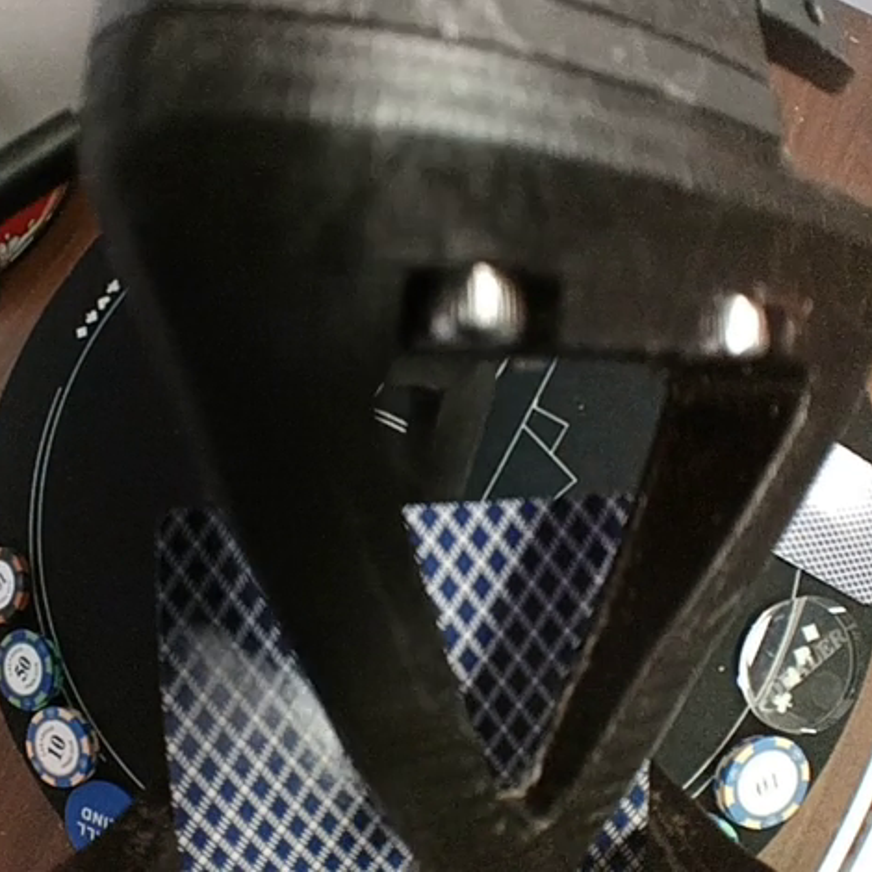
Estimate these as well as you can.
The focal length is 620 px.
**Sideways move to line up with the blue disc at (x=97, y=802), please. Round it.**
15 cm left to line up with the blue disc at (x=97, y=802).

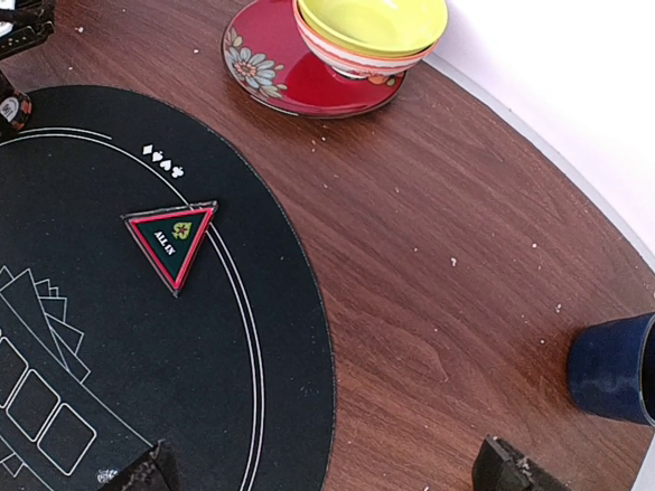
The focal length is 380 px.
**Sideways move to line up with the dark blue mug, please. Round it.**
21 cm right to line up with the dark blue mug.

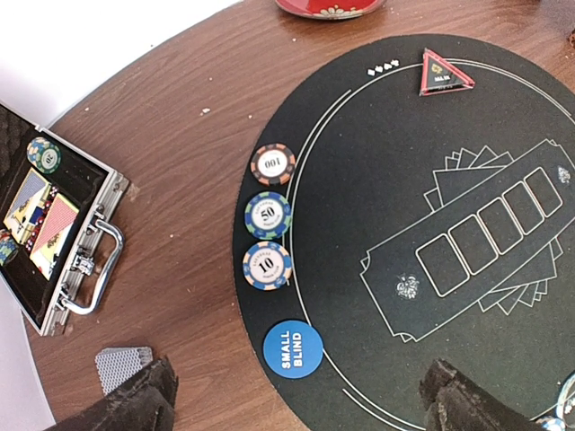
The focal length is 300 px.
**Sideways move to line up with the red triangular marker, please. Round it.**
15 cm right to line up with the red triangular marker.

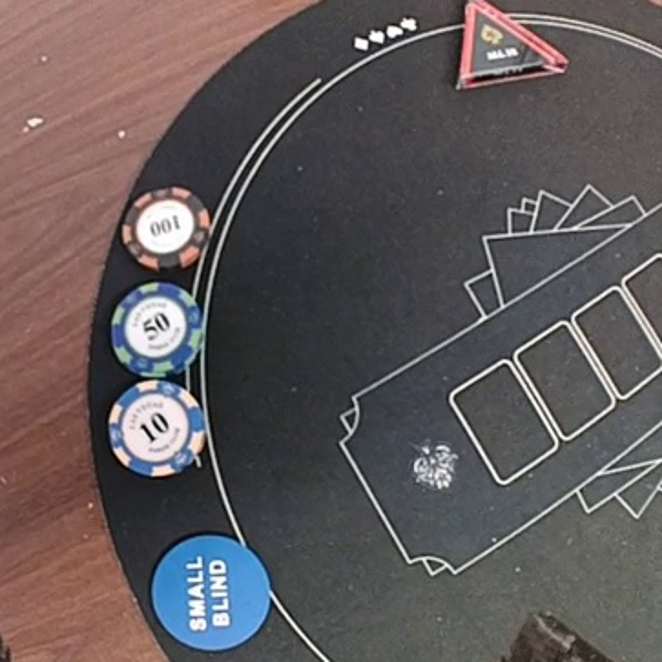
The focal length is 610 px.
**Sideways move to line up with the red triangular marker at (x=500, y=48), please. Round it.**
13 cm right to line up with the red triangular marker at (x=500, y=48).

